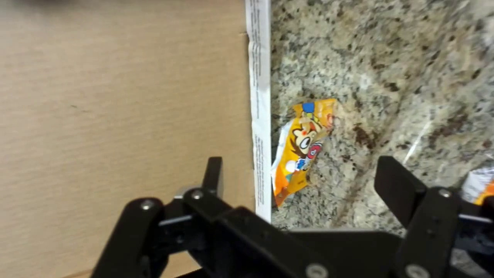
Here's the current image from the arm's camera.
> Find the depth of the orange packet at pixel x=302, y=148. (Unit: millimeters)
293 mm from the camera.
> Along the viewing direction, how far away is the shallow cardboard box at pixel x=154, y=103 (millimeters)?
246 mm, roughly.
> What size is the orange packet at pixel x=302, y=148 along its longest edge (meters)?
Estimated 0.126 m.
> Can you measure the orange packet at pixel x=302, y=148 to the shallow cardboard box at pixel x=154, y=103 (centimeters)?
~15.1 cm
